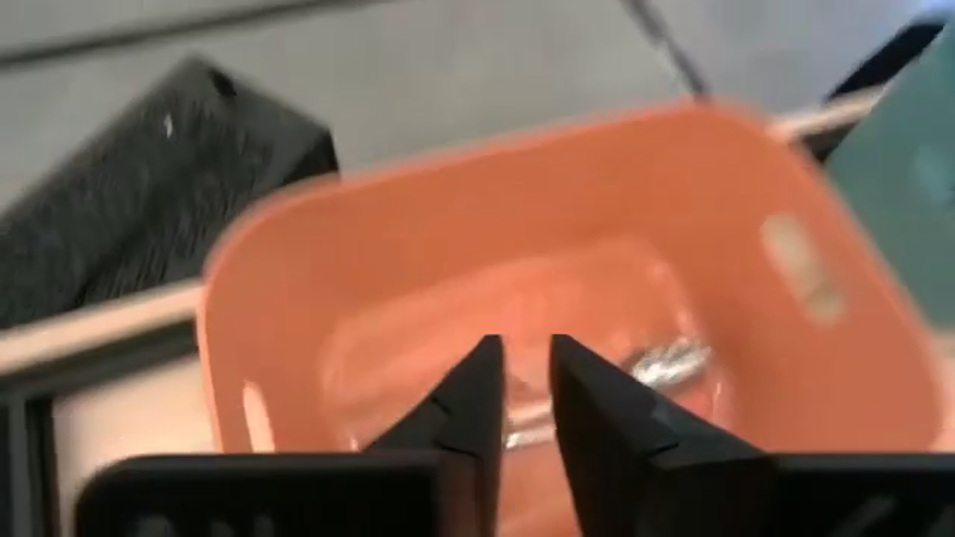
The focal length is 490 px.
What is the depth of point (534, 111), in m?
1.384
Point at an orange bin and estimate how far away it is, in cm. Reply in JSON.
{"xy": [634, 230], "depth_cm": 32.1}
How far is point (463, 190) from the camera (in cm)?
22.7
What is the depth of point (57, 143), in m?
1.215
